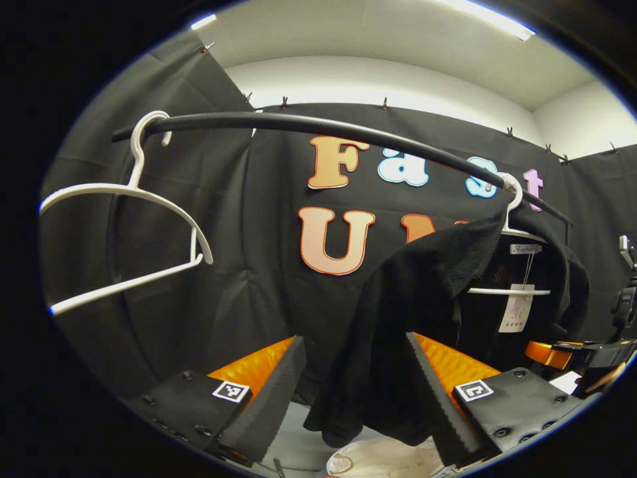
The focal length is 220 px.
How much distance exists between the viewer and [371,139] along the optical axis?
181 millimetres

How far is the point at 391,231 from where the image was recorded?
860 mm

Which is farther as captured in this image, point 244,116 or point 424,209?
point 424,209

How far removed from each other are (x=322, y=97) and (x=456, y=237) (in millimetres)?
1385

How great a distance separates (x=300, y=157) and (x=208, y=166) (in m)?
0.45

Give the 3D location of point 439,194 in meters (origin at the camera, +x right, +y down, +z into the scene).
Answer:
(0.531, -0.229, 0.814)

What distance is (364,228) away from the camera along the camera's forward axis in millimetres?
886

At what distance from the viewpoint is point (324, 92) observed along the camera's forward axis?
1.11 metres

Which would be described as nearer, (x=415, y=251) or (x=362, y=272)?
(x=415, y=251)

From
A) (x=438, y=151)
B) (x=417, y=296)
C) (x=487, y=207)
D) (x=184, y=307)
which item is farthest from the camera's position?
(x=487, y=207)

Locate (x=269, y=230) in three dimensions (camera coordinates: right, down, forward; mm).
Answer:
(-233, -44, 990)

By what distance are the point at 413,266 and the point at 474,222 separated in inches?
4.22

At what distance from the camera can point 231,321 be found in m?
0.84

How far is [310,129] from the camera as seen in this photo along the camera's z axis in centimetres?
17.3

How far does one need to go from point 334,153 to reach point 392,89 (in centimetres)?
82.0

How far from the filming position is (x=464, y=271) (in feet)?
0.62

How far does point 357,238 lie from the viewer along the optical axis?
89.3cm

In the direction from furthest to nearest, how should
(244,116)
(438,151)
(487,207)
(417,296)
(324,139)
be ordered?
(324,139), (487,207), (417,296), (438,151), (244,116)

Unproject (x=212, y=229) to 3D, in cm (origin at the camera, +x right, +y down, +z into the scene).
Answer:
(-43.9, -4.5, 79.8)

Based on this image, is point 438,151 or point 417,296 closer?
point 438,151

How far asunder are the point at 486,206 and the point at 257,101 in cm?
160.4

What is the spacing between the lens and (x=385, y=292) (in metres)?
0.27

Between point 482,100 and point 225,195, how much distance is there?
1907mm
